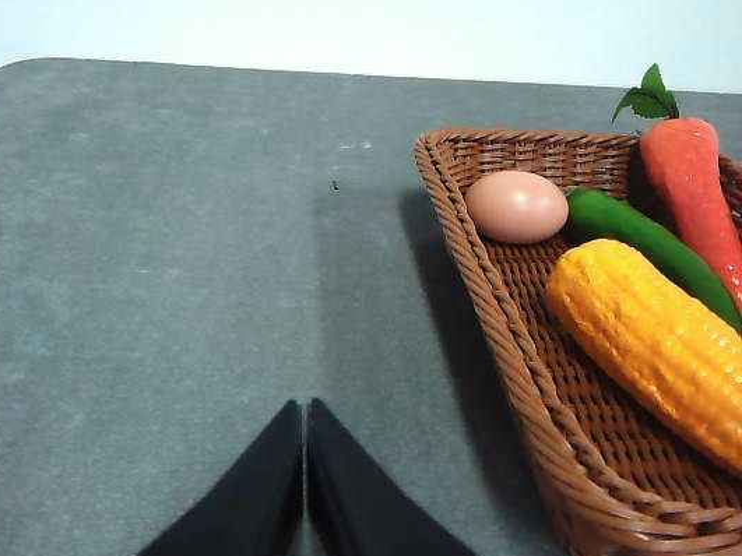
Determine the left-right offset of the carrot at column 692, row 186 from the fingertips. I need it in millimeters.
Right by 220 millimeters
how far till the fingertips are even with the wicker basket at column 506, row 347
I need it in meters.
0.101 meters
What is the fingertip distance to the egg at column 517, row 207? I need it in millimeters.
289 millimeters
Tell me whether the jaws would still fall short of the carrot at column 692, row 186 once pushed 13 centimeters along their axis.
Yes
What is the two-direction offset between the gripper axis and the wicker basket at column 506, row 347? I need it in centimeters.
Right by 7.2 centimeters; down by 3.8 centimeters
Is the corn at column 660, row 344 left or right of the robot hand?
Right
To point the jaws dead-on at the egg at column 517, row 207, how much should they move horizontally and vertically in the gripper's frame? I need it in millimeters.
Right by 125 millimeters; down by 29 millimeters
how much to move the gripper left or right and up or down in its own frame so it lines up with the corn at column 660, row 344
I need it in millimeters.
Right by 142 millimeters; down by 49 millimeters
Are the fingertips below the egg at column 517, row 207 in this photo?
Yes
